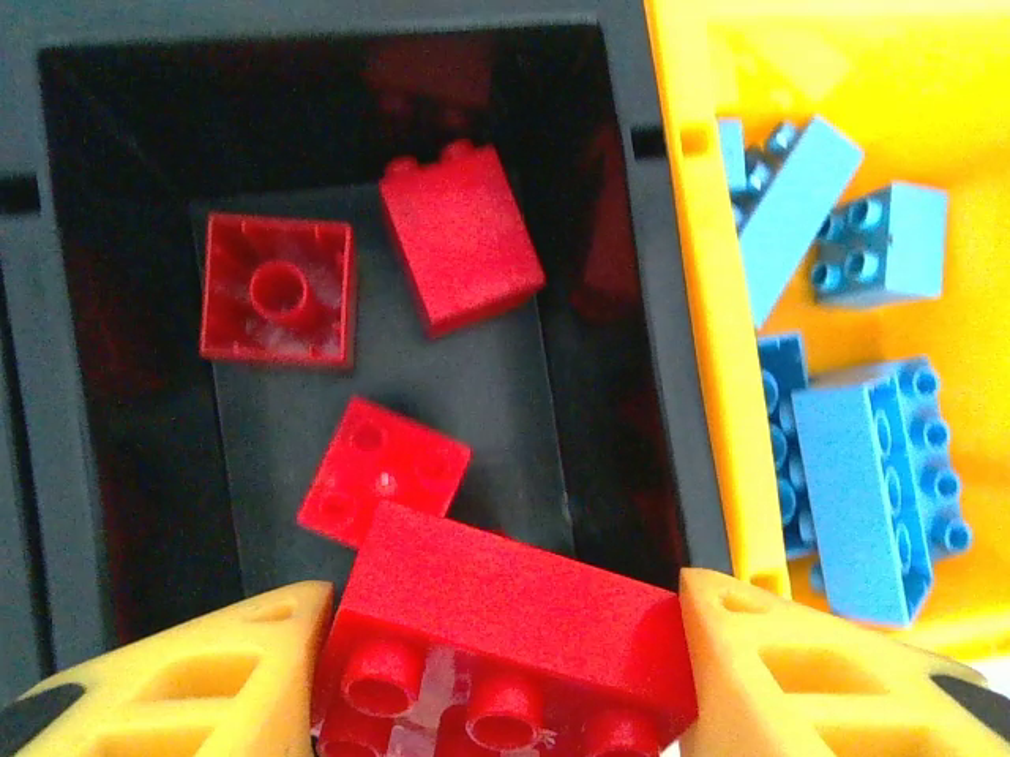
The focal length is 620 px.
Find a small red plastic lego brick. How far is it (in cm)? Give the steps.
Pixel: (384, 458)
Endpoints: (358, 546), (414, 421)
Apparent size = sqrt((414 - 358)^2 + (546 - 421)^2) = 137 px
Actual size: about 3.1 cm
Depth = focal length * actual size / apparent size = 620 * 3.1 / 137 = 14.0 cm
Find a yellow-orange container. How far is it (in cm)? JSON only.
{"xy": [909, 78], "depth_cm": 15.7}
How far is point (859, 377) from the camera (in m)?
0.17
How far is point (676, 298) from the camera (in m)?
0.12
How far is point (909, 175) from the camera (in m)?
0.19
